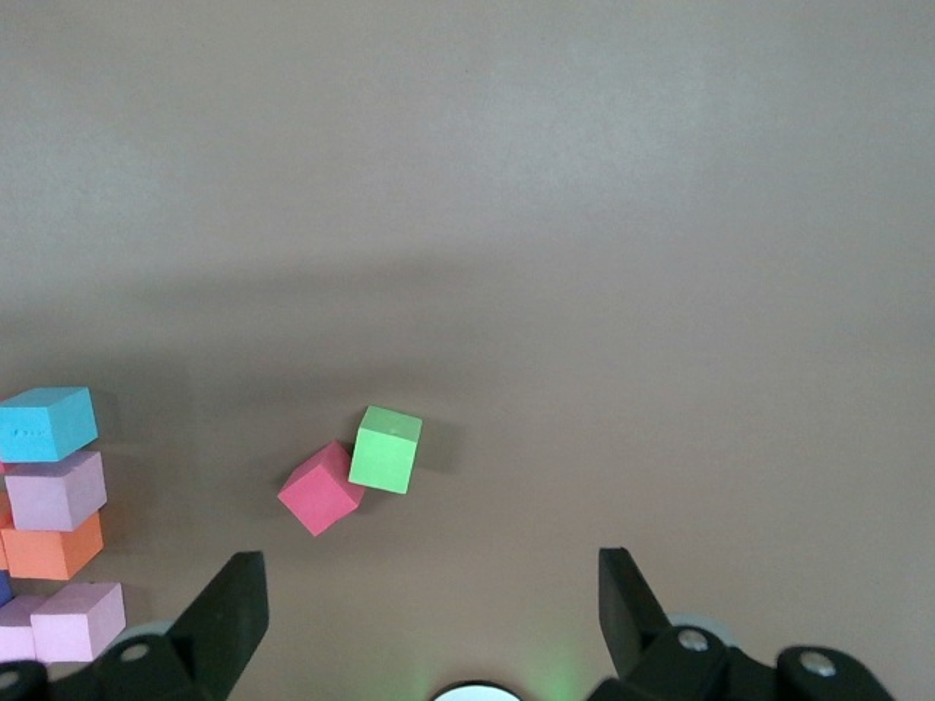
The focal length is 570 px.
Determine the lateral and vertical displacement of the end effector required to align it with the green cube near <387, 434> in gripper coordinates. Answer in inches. Aligning the claw with the green cube near <387, 434> in the tool frame takes 2.6 in left and 2.5 in down.
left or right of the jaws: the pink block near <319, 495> To bring the tool in line with the pink block near <319, 495>, nudge it left.
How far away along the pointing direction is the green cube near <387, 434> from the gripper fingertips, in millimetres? The axial distance from the jaws to the green cube near <387, 434> is 383 mm.
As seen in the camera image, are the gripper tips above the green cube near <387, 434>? No.
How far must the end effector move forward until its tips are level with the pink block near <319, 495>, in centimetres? Looking down the gripper's axis, the fingertips are behind the pink block near <319, 495> by 39.3 cm.
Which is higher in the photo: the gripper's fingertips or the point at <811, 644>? In the photo, the gripper's fingertips appear higher than the point at <811, 644>.
